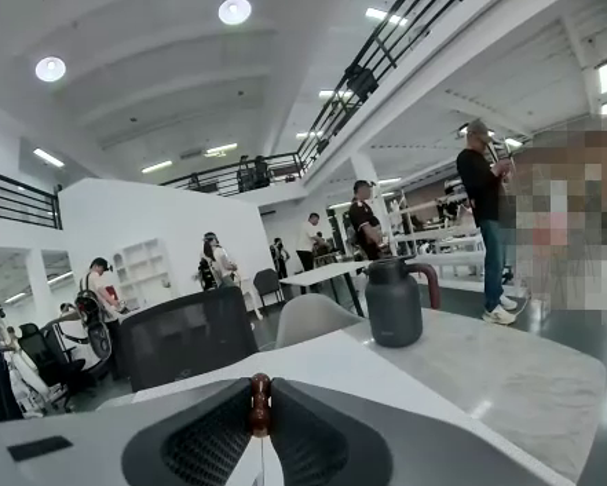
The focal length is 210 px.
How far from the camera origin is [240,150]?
7.94m

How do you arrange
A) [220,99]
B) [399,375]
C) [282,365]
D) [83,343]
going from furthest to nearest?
[220,99] > [83,343] > [282,365] > [399,375]

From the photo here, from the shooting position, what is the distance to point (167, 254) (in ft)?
9.65

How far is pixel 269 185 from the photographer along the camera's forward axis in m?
5.50

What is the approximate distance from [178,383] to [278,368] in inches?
12.21

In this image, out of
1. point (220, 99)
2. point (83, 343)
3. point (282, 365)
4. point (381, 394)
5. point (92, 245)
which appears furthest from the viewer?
point (220, 99)

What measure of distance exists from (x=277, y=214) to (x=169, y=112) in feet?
14.05

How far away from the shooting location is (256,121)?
6.81 metres

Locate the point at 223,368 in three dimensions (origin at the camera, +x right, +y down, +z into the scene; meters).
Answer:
(-0.225, 0.362, 0.500)

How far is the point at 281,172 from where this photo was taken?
18.979ft

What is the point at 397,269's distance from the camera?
43.8cm

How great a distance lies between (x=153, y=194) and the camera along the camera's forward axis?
3006mm

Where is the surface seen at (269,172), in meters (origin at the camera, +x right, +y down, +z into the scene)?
(-0.877, -1.897, 5.514)

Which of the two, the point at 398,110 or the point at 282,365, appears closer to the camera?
the point at 282,365

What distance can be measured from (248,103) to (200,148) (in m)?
2.42

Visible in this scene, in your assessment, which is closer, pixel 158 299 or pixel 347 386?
pixel 347 386

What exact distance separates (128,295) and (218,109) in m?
5.76

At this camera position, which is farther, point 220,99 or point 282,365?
point 220,99

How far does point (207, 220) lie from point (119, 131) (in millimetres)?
4669

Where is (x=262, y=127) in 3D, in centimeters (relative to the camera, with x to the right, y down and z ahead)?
(-132.7, -413.9, 702.9)

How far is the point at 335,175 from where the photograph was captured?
4.62 metres

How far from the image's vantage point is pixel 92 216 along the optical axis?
247.0 cm

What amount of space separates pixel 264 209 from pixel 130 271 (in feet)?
12.46
